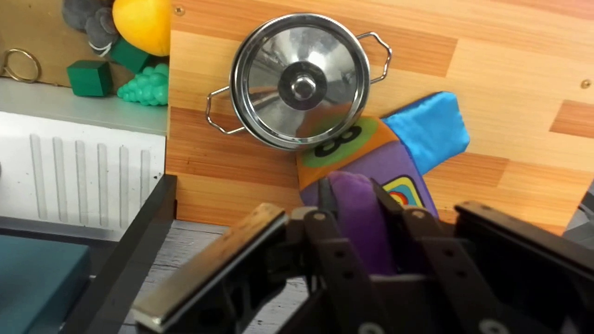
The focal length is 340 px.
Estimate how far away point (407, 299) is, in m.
0.086
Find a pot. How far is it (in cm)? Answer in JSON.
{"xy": [300, 80], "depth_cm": 25.1}
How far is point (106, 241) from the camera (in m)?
0.330
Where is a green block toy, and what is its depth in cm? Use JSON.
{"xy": [89, 74], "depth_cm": 34.8}
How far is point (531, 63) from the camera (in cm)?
28.9
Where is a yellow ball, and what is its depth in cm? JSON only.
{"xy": [141, 15], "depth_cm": 29.0}
